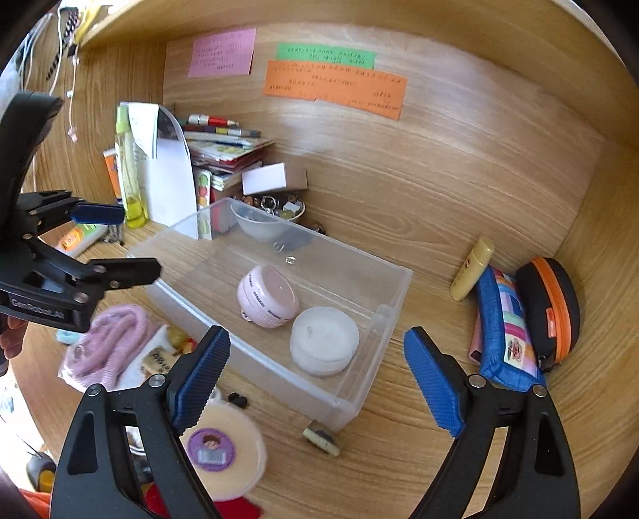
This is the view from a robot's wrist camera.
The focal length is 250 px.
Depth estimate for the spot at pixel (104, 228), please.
31.3 cm.
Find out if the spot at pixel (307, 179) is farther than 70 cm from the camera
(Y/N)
N.
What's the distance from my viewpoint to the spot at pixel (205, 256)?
32.9 cm.
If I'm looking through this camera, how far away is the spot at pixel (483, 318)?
25.2 cm.
